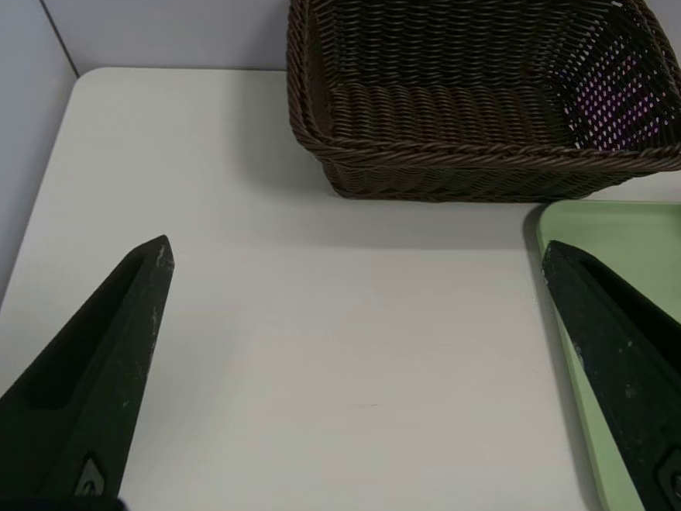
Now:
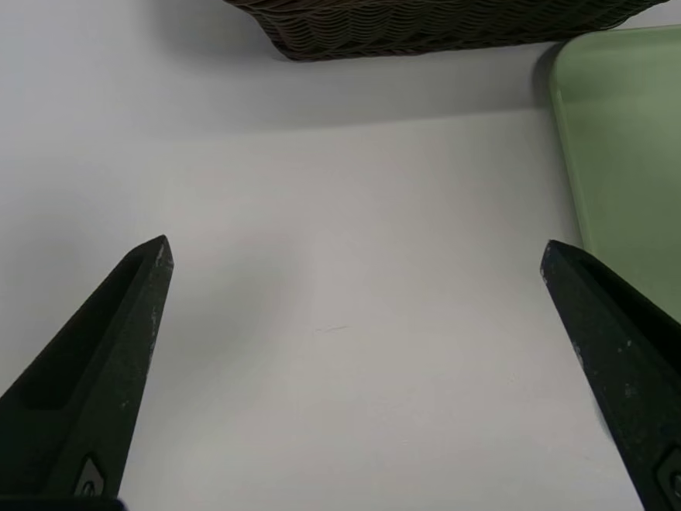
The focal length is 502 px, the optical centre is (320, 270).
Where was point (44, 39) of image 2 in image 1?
[152, 162]
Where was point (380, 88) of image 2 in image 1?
[408, 223]
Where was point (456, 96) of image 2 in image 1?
[466, 235]
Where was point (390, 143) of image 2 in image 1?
[415, 265]
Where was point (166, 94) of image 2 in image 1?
[243, 211]
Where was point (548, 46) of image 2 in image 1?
[534, 206]
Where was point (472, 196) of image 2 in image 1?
[479, 311]
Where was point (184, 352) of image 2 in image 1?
[242, 414]
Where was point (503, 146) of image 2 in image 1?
[502, 275]
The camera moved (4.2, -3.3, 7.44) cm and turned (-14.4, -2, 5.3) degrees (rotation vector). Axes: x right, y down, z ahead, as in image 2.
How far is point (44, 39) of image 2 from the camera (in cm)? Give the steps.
Match in image 1: (152, 162)
Lens distortion: small
With the camera's turn undone = (152, 162) rotated by (14.4, 2, -5.3) degrees = (142, 39)
Disparity in x = 142 - 44 = 98 px
Pixels from centre = 142 - 320 = -178 px
Depth = (focal length * move right - pixels from centre * move ahead) / disparity = (502 * 4.2 - (-178) * 7.44) / 98 = (2108.4 - (-1324.32)) / 98 = 3432.72 / 98 = 35.0 cm
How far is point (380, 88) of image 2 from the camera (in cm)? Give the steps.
Match in image 1: (408, 223)
Lens distortion: small
With the camera's turn undone = (408, 223) rotated by (14.4, 2, -5.3) degrees = (421, 80)
Disparity in x = 421 - 380 = 41 px
Pixels from centre = 421 - 320 = 101 px
Depth = (focal length * move right - pixels from centre * move ahead) / disparity = (502 * 4.2 - 101 * 7.44) / 41 = (2108.4 - 751.44) / 41 = 1356.96 / 41 = 33.1 cm
